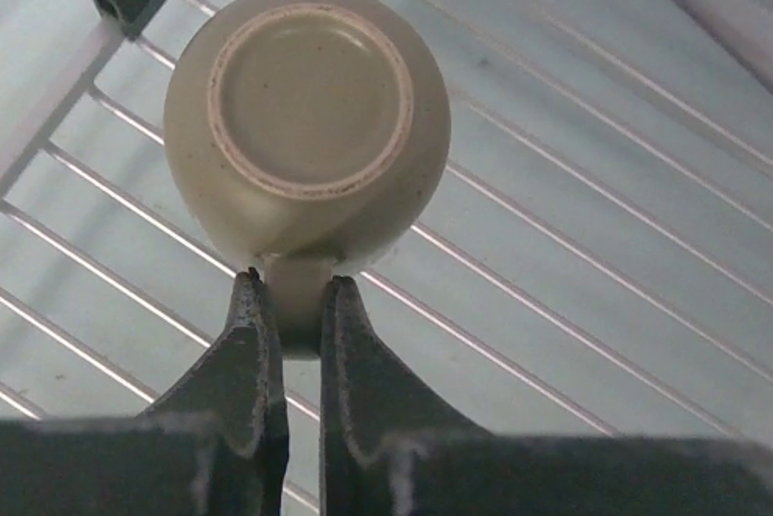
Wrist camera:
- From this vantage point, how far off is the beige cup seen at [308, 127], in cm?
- 13 centimeters
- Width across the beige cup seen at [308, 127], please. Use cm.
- 6 centimeters
